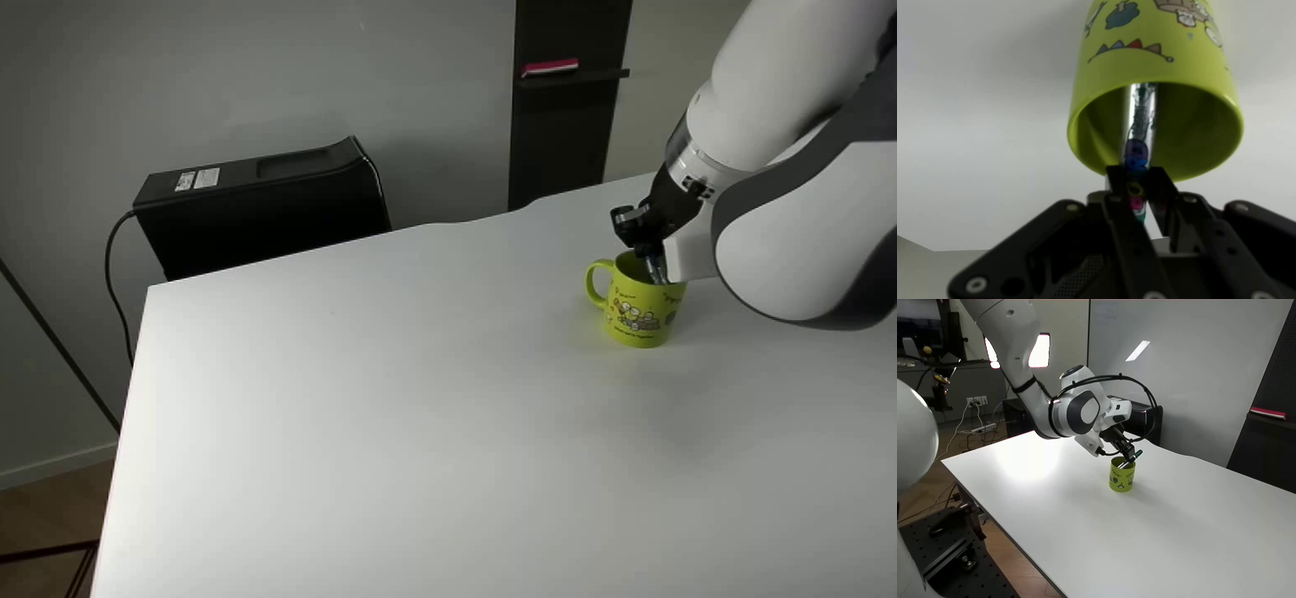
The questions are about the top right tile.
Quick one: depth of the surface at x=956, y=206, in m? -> 0.480
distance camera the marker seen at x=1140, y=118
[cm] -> 15.2
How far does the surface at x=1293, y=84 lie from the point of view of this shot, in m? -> 0.245
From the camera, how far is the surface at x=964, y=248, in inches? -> 26.3
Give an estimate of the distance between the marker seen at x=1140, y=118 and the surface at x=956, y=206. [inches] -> 16.7
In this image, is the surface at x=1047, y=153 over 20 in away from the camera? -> Nope
